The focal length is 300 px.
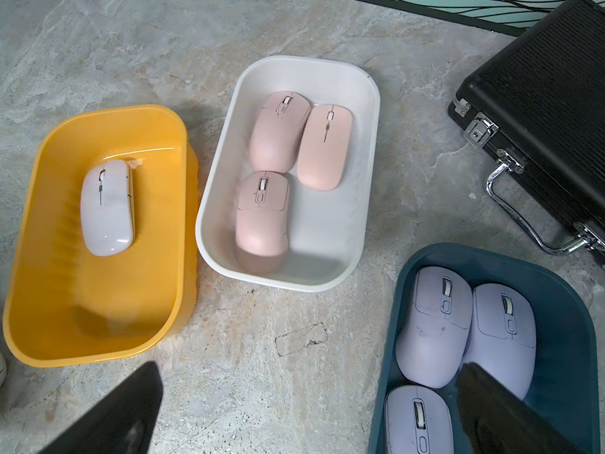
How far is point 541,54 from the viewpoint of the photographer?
13.33 inches

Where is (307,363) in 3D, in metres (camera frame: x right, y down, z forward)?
(0.006, 0.131, 0.314)

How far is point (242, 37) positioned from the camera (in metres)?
0.44

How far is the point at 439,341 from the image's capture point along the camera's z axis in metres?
0.28

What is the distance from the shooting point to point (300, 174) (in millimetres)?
355

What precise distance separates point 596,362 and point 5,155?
0.68 metres

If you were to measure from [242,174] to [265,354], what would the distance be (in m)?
0.19

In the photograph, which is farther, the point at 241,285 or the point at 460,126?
the point at 460,126

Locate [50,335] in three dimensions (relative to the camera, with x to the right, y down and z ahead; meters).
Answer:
(-0.249, 0.099, 0.298)

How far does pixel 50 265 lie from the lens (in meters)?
0.32

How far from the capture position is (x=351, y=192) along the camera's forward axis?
367mm

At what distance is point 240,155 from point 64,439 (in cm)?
30.7

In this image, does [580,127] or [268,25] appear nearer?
[580,127]

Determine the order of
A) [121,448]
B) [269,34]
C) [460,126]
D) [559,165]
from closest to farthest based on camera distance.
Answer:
[121,448] < [559,165] < [460,126] < [269,34]

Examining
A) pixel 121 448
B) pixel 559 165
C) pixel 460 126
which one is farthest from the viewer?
pixel 460 126

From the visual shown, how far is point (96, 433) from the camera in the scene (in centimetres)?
7.3

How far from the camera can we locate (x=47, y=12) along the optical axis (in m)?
0.46

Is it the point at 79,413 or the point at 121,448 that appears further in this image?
the point at 79,413

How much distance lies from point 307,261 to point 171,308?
15.9cm

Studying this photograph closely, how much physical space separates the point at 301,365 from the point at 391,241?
0.16 metres

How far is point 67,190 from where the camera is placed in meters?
0.35

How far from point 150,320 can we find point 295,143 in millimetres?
249

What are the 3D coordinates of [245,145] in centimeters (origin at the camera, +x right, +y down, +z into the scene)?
(-6.9, -9.3, 35.9)
